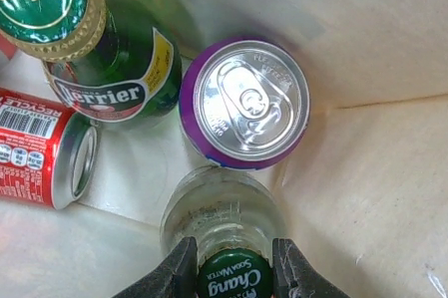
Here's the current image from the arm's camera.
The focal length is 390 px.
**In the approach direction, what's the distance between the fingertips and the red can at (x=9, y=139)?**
7.8 centimetres

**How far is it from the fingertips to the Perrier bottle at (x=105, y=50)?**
8.2 centimetres

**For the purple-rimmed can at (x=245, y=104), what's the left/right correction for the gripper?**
0.4 centimetres right

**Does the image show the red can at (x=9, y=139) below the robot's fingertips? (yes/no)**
no

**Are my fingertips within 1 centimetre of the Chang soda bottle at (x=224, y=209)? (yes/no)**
no

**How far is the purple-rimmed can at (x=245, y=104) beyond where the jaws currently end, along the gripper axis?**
6.4 centimetres

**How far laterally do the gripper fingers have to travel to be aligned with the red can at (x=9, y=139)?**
12.4 centimetres left

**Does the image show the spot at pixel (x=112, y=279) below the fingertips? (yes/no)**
yes

